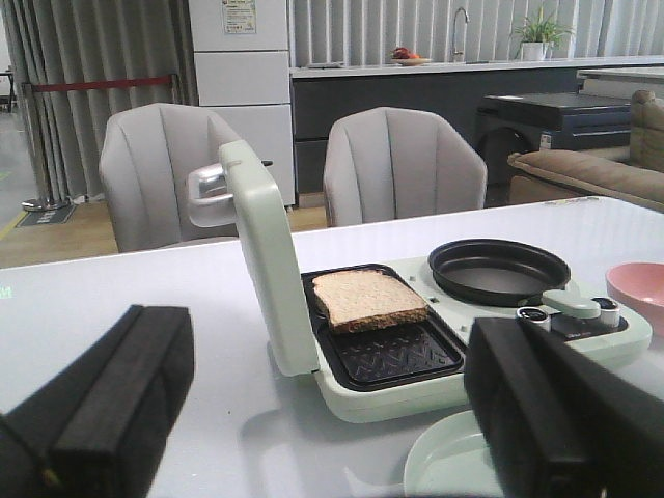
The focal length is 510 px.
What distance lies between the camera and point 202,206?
40.4cm

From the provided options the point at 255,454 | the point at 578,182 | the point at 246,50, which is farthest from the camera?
the point at 246,50

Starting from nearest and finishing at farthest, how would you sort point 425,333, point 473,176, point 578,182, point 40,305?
point 425,333 < point 40,305 < point 473,176 < point 578,182

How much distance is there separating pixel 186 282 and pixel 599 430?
0.75m

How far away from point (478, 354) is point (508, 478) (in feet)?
0.08

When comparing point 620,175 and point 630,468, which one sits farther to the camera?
point 620,175

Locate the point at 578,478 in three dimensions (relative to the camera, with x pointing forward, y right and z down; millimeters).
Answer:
(72, 34, 36)

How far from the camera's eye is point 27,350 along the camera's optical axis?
61.4 centimetres

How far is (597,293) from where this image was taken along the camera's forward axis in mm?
601

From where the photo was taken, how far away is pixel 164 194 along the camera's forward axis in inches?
67.15

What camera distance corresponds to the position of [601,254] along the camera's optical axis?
845 mm

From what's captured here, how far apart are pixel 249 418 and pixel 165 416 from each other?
43.0 centimetres

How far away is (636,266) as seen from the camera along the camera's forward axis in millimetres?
671

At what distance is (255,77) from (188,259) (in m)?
2.54

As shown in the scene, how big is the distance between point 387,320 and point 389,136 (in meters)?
1.06

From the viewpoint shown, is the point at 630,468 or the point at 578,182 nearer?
the point at 630,468

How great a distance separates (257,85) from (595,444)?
3299 millimetres

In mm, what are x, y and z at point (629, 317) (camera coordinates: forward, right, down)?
(542, 313, 97)

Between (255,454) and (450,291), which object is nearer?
(255,454)

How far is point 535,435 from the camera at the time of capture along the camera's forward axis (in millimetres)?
77

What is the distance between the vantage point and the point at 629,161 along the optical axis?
1868 millimetres

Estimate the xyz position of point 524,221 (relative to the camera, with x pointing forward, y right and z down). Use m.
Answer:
(1.005, 0.377, -0.009)

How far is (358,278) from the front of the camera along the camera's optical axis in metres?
0.62
